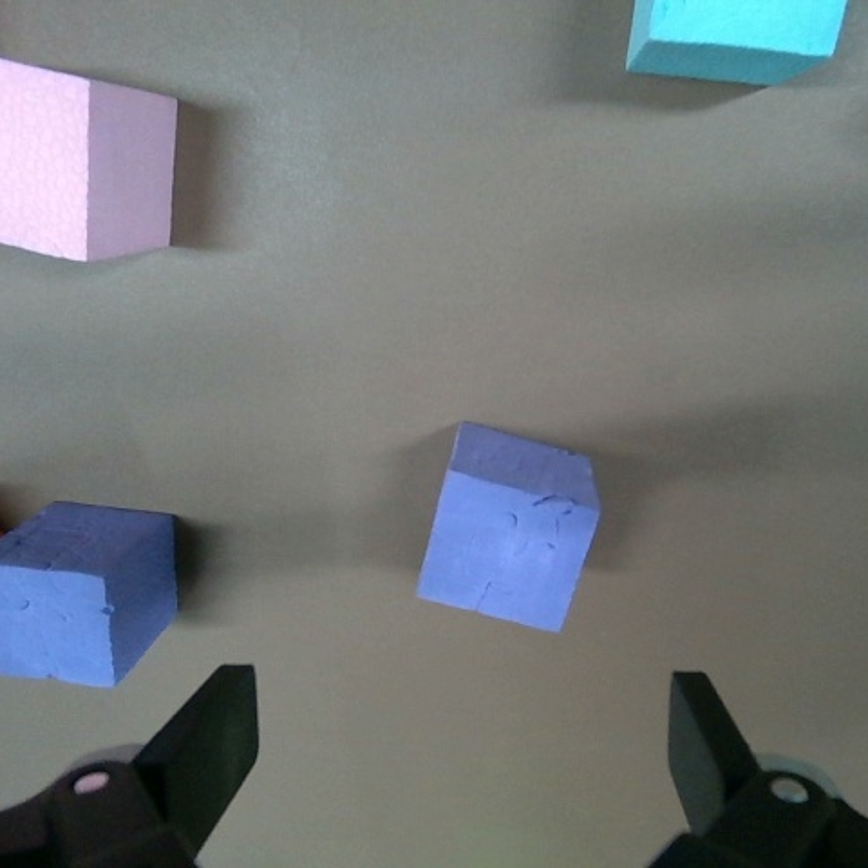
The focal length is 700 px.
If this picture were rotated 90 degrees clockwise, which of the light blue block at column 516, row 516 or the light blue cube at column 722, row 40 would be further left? The light blue block
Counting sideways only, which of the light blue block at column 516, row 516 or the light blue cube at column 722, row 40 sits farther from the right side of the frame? The light blue block
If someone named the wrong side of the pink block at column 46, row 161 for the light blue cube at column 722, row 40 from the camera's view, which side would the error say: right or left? Left
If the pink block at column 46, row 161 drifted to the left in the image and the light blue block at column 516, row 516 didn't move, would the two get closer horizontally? No
